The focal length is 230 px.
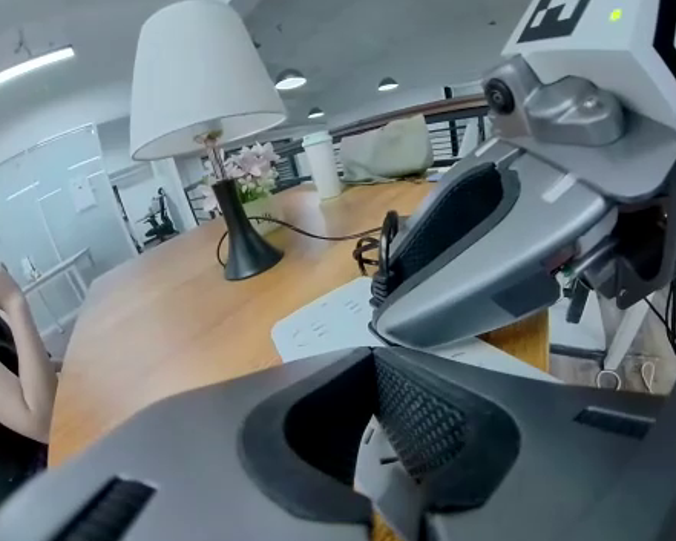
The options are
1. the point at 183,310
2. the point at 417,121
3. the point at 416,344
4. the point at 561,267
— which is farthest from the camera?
the point at 417,121

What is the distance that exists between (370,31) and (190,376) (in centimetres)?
481.5

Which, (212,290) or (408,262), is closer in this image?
(408,262)

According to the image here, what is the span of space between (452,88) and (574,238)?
21.678 feet

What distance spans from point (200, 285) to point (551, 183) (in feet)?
1.372

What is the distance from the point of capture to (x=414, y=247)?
0.427 ft

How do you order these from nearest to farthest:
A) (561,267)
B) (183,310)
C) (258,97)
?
1. (561,267)
2. (258,97)
3. (183,310)

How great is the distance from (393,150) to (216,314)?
2.014ft

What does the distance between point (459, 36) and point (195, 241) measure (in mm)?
5267

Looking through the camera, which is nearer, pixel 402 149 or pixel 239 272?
pixel 239 272

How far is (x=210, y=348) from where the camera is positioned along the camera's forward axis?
0.706ft

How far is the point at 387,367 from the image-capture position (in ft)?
0.251

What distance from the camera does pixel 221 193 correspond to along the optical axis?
0.984 ft

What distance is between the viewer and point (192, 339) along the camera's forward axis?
0.769ft

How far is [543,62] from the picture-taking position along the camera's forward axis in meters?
0.054

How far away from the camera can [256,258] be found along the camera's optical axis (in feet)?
1.100

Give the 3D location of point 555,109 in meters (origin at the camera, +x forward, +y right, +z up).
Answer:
(0.057, 0.091, 0.066)

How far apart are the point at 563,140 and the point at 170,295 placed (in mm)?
477

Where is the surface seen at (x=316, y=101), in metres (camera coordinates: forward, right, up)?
(5.161, -0.708, 4.385)

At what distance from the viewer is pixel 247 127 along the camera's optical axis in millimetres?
313

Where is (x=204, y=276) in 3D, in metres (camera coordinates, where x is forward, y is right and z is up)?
(0.376, -0.224, -0.015)

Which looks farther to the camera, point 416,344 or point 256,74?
point 256,74

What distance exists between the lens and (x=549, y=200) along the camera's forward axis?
0.065 meters
